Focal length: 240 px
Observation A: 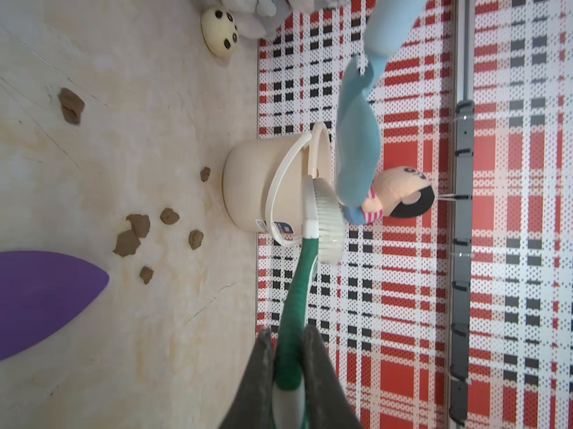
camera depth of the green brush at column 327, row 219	165 mm
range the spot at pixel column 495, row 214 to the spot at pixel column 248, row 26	609 mm
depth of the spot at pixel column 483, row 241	497 mm
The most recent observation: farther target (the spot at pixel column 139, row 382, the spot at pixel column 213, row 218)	The spot at pixel column 213, row 218
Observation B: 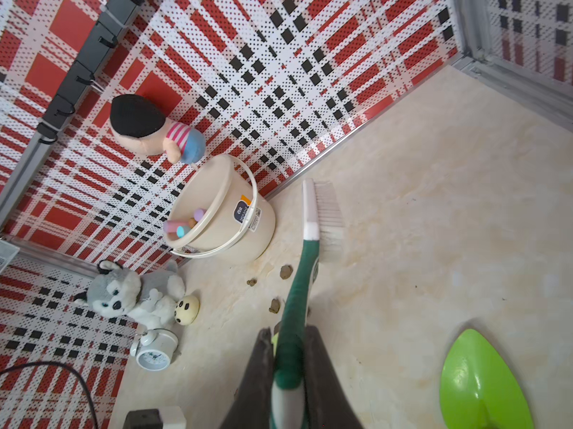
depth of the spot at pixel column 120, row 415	641 mm
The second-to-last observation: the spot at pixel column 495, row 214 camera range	488 mm
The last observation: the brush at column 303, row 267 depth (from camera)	129 mm
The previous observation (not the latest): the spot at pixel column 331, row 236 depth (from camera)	159 mm
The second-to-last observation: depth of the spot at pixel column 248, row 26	469 mm
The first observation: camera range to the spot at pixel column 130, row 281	277 mm
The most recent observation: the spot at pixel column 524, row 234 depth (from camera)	285 mm
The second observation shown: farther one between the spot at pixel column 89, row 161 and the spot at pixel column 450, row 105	The spot at pixel column 89, row 161
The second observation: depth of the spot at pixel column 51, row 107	459 mm
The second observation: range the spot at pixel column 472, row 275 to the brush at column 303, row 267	282 mm
